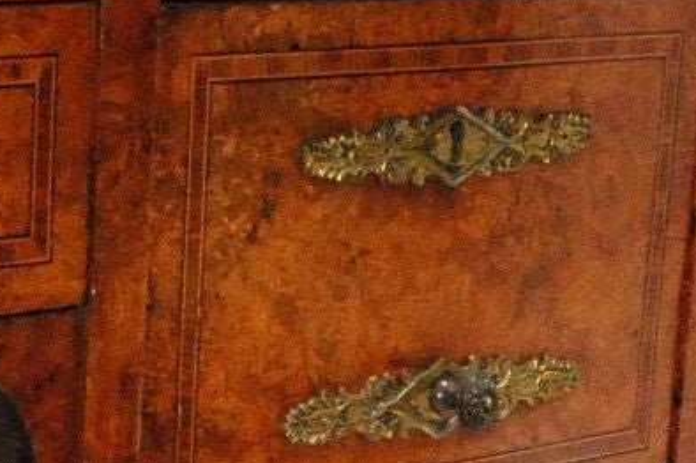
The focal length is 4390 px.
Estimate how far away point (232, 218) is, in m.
1.744
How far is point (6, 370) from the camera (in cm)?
168.9
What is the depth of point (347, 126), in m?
1.779
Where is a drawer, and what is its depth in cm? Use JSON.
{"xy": [412, 264], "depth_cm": 182.0}
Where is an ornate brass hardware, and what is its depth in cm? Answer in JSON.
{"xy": [430, 400], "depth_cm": 184.8}
